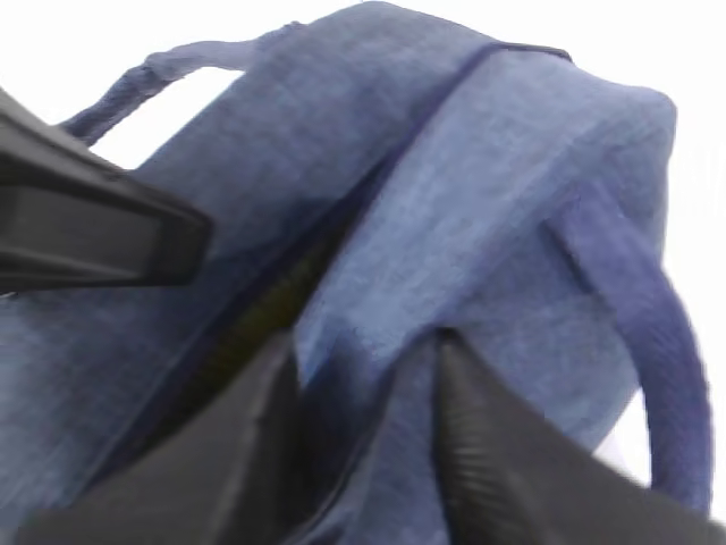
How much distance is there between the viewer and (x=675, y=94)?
0.364 m

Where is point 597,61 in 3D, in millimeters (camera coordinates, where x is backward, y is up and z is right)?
(-392, 132, 162)

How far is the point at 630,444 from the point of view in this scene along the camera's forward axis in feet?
0.882

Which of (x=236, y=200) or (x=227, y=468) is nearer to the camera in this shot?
(x=227, y=468)

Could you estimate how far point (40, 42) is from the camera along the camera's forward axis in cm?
56.2

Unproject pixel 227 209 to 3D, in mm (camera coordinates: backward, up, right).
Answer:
(-123, 9, -31)

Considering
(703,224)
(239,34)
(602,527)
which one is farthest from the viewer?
(239,34)

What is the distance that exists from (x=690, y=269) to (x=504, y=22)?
237 mm

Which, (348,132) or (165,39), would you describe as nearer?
(348,132)

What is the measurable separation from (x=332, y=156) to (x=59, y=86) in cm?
49.5

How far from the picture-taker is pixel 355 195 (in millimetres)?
128

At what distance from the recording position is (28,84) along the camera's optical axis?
52.9cm

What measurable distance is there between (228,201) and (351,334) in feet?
0.137

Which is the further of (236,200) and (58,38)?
(58,38)

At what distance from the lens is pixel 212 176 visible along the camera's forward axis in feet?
0.403

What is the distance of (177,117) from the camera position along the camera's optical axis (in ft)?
1.486

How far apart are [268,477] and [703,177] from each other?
0.343 meters

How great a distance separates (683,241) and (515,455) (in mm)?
293

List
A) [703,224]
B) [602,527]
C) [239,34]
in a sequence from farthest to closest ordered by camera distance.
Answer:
[239,34] → [703,224] → [602,527]

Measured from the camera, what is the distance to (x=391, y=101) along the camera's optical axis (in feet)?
0.408

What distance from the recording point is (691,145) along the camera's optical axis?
1.125ft

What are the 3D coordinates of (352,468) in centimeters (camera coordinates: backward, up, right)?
(-10.4, -4.0, -0.3)

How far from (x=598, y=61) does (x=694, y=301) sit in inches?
7.31
